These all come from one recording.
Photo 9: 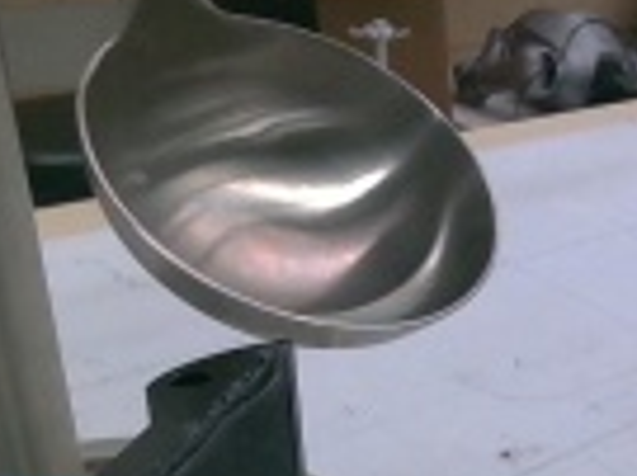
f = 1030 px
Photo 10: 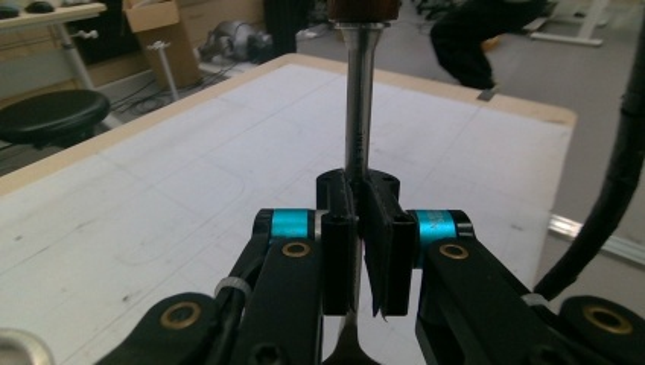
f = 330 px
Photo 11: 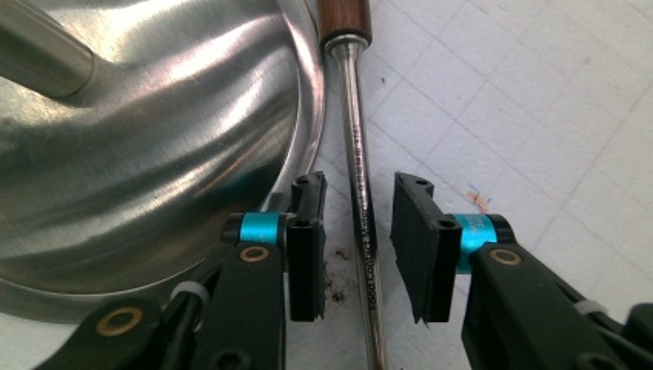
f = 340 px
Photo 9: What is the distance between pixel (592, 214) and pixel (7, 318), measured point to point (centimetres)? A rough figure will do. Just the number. 33
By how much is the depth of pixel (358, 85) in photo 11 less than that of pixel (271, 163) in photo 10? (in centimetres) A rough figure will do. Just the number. 29
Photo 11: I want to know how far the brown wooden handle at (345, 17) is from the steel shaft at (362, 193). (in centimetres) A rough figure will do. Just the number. 5
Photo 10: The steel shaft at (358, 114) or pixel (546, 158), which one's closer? steel shaft at (358, 114)
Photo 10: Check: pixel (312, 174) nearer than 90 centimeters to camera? Yes
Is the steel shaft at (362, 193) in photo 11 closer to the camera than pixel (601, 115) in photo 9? Yes
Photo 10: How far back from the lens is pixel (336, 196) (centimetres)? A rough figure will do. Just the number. 9
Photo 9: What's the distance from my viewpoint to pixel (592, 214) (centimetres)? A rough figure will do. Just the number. 49
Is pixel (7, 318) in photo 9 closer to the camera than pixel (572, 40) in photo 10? Yes
